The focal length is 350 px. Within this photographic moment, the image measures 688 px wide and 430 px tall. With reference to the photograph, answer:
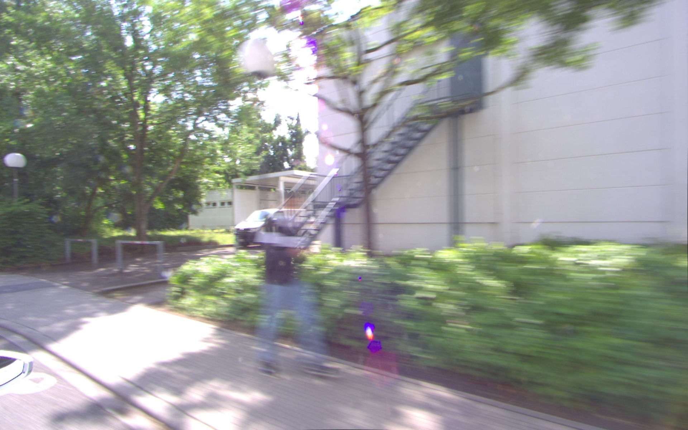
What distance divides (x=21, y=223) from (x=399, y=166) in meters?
12.8

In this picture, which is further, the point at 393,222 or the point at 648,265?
the point at 393,222

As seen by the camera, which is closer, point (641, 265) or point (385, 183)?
point (641, 265)

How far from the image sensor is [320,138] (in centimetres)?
674

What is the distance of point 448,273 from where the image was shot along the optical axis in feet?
14.1

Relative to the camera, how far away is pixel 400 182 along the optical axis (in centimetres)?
1104

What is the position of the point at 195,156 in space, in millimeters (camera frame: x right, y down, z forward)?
(-6730, -2803, 15834)

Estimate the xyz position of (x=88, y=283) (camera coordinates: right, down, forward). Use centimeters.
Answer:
(-616, 142, 847)

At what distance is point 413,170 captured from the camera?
424 inches

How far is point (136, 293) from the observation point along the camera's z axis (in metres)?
7.27

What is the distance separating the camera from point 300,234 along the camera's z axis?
343 centimetres

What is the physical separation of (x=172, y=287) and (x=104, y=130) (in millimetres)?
7777

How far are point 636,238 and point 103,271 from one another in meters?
13.9

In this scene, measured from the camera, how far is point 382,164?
10145 mm

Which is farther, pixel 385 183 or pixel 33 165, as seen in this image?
pixel 33 165

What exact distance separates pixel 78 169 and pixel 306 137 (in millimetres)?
11932

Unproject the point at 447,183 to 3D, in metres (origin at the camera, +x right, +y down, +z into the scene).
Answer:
(2.98, -1.06, 10.16)

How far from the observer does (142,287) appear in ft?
25.4

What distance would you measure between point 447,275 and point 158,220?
40.3 meters

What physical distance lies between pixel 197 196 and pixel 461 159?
14007 millimetres

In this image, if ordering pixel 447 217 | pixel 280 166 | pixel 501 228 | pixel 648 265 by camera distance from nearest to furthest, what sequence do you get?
1. pixel 648 265
2. pixel 501 228
3. pixel 447 217
4. pixel 280 166

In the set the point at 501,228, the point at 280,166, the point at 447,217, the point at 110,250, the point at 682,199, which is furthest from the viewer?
the point at 280,166

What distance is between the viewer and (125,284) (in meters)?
8.19
